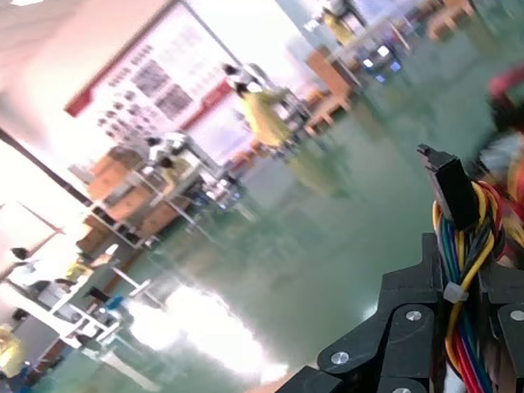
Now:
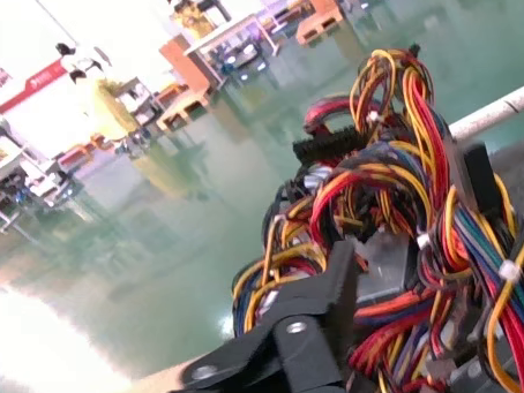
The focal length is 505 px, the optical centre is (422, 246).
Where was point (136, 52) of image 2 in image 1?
[286, 65]
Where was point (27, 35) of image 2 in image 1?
[202, 61]
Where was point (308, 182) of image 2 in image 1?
[488, 158]
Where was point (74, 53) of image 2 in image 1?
[237, 72]
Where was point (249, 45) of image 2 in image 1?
[383, 47]
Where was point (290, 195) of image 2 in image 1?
[469, 174]
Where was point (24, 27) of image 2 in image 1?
[200, 54]
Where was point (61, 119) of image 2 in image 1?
[229, 131]
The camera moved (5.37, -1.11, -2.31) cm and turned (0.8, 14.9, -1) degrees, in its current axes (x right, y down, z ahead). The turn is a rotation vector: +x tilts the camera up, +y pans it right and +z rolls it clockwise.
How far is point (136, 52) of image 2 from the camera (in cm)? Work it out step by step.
Same point in image 1: (286, 65)
Lens distortion: small
With the camera's turn undone = (286, 65) rotated by (-0.8, -14.9, 1) degrees = (136, 49)
Disparity in y = 49 - 52 = -3 px, too small to triangulate
Depth ≈ 657.4 cm
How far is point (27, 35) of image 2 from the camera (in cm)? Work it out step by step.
Same point in image 1: (202, 61)
Lens distortion: too large to triangulate
Depth ≈ 634.1 cm
